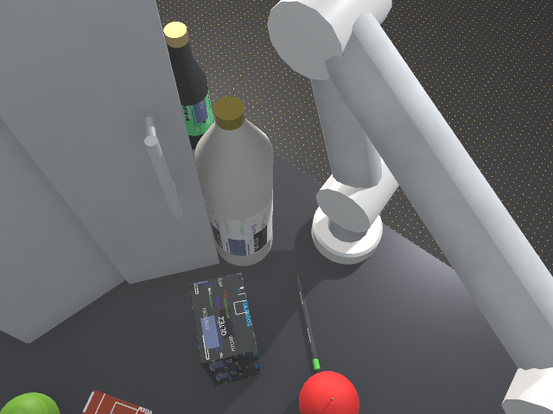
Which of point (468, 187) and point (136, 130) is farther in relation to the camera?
point (136, 130)

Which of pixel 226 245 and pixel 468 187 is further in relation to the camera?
pixel 226 245

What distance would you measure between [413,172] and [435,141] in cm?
3.0

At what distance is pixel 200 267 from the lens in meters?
0.723

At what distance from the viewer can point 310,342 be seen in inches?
26.34

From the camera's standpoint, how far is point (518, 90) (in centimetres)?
178.0

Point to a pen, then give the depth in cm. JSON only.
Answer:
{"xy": [308, 323], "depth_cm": 68.1}

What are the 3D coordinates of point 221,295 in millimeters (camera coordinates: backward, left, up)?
(-546, 62, -99)

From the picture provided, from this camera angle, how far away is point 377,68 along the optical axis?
401 mm

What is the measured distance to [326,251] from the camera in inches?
28.18

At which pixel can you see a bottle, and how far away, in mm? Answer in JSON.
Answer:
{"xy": [237, 184], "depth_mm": 522}

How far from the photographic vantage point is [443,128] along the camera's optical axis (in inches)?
15.58

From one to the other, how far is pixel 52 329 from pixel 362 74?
552 mm

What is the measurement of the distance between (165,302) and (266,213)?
0.699 feet

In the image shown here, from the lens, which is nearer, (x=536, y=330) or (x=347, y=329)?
(x=536, y=330)

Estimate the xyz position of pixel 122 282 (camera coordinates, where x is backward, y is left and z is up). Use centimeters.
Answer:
(-71.5, 22.7, -11.1)

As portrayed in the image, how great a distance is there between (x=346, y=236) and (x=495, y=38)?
1593mm

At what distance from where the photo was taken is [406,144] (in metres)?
0.394

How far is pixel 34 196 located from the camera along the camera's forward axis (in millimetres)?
470
